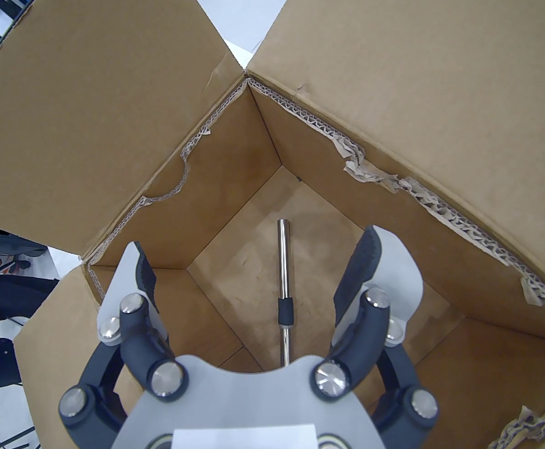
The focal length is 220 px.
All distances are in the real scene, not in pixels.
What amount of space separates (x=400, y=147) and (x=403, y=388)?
0.118m

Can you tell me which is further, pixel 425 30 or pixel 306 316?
pixel 306 316

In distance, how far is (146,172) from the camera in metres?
0.184

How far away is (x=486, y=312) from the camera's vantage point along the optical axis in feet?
0.621

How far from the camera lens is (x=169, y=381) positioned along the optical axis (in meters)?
0.061

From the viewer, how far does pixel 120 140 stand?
15.6cm

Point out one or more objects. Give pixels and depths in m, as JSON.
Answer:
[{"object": "metal rod", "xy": [284, 261], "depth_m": 0.289}]

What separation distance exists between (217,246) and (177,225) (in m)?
0.089

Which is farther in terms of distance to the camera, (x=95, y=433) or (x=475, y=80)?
(x=475, y=80)

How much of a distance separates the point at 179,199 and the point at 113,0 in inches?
6.22

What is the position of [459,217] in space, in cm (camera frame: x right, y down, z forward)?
(10.3, -0.3, 12.3)

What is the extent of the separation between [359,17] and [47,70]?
194 millimetres

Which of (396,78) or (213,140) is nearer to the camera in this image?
(396,78)

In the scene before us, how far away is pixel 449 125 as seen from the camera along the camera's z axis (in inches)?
4.68

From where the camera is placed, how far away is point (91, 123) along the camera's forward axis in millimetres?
138

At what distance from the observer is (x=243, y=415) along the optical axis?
0.060 metres

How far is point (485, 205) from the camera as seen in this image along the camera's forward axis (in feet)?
0.372

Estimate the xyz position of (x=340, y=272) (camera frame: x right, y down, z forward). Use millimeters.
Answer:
(82, 64, 281)
